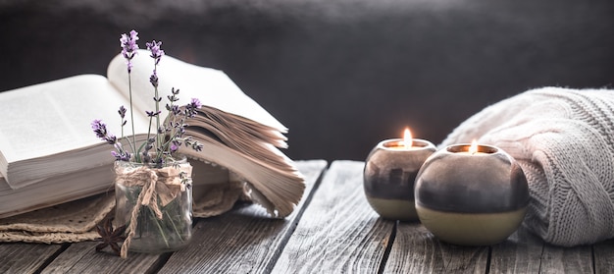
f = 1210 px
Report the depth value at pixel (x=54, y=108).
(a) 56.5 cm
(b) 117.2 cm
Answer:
b
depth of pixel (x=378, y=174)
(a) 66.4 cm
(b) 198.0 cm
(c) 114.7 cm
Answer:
c
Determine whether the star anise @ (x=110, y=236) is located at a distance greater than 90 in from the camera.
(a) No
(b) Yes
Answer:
a
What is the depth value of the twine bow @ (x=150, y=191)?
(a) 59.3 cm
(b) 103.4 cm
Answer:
b
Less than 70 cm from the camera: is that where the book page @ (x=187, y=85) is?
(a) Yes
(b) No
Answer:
b
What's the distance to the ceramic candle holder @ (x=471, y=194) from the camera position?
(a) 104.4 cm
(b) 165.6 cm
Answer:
a
